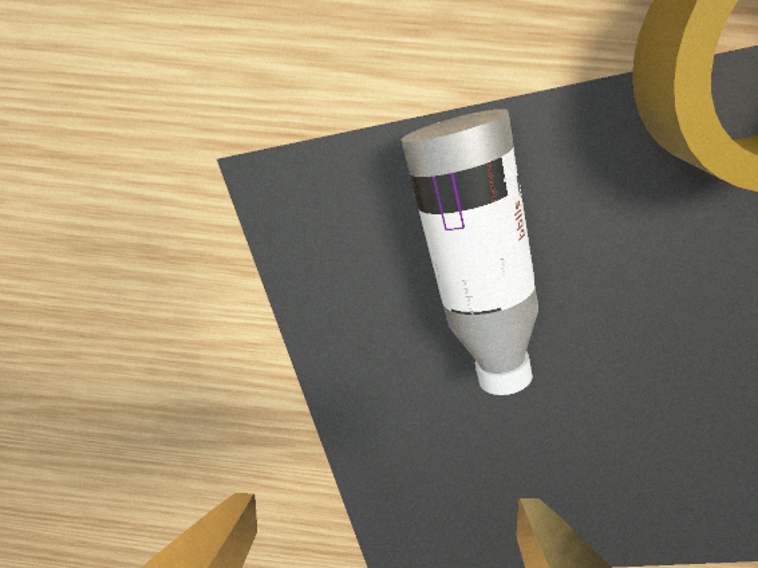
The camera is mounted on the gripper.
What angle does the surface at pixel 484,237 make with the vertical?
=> 81 degrees
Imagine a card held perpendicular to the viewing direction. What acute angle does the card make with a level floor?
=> 26 degrees
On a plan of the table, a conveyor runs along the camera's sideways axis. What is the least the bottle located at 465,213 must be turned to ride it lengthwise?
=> 74 degrees
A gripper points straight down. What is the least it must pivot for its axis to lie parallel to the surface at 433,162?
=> 63 degrees
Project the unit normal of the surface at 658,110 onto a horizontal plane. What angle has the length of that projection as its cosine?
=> 0 degrees
